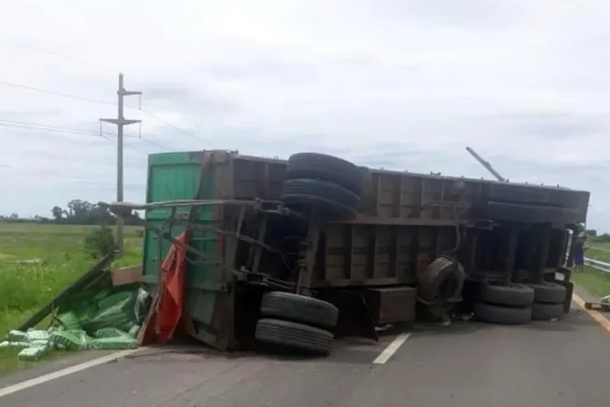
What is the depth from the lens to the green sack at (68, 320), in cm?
1092.2
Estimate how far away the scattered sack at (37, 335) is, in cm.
1026.6
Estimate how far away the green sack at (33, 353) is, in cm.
917.2
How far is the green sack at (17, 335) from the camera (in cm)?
1019.5
